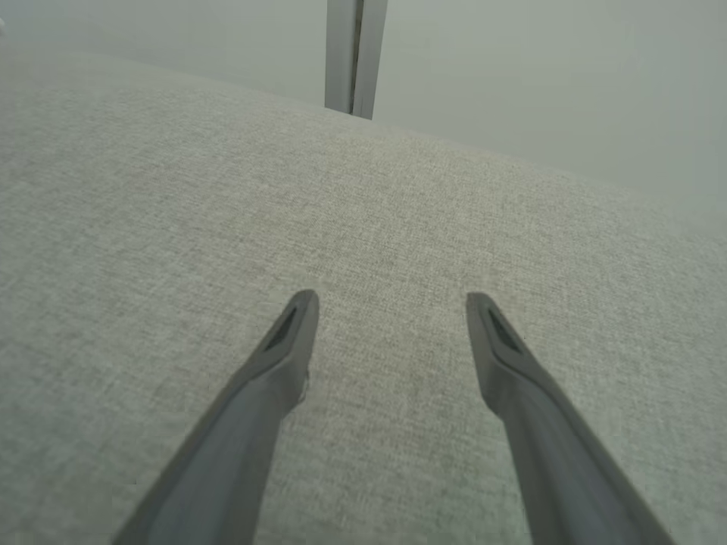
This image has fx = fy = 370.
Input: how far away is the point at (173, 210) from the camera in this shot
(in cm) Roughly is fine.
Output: 15 centimeters
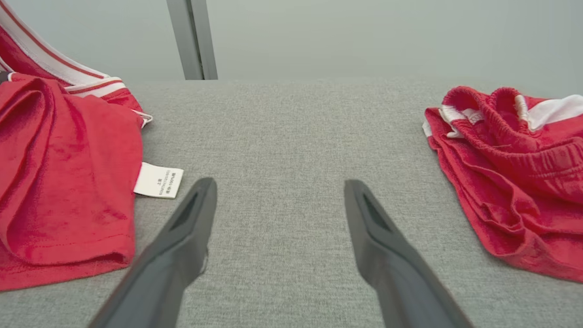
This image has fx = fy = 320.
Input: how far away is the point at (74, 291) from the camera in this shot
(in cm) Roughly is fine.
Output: 18 centimeters
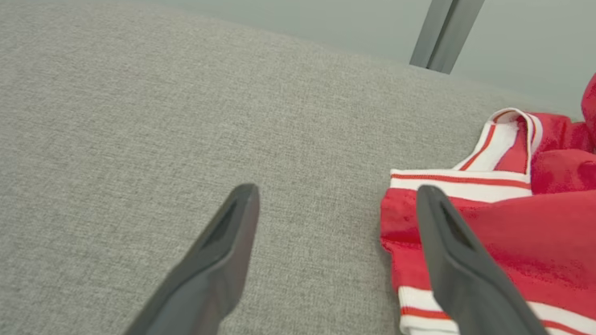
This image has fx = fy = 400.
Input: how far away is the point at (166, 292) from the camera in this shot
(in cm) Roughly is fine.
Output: 7 centimeters
